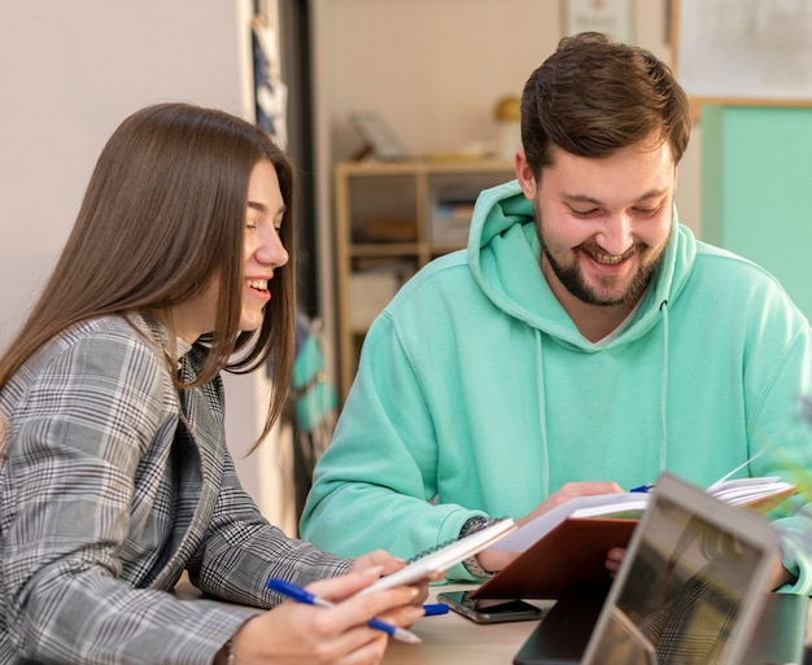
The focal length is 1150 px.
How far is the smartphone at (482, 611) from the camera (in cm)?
124.3
